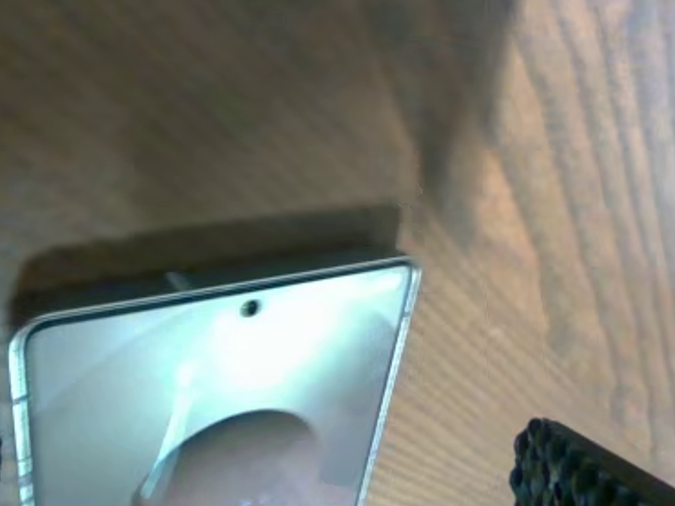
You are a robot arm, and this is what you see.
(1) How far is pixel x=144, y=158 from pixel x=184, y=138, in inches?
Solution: 0.3
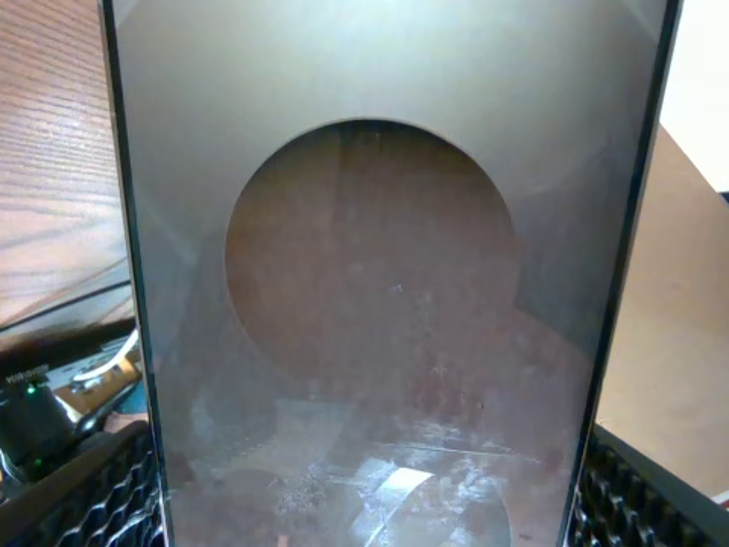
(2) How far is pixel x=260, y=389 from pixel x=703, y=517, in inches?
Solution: 2.5
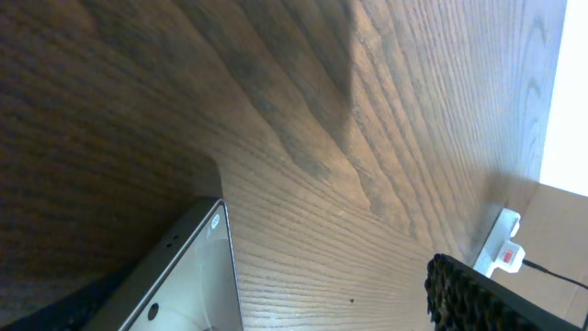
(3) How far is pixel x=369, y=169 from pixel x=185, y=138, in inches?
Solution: 4.4
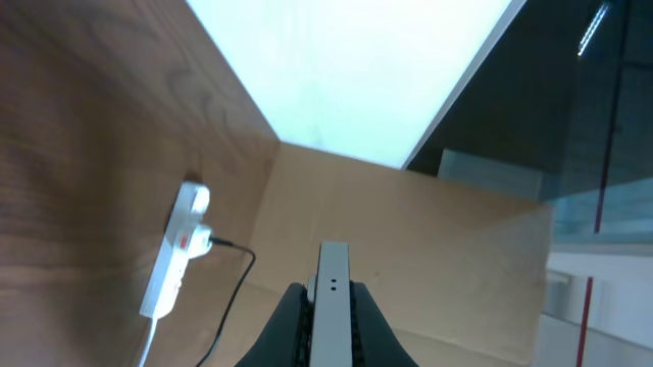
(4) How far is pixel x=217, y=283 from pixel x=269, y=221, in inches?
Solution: 8.8
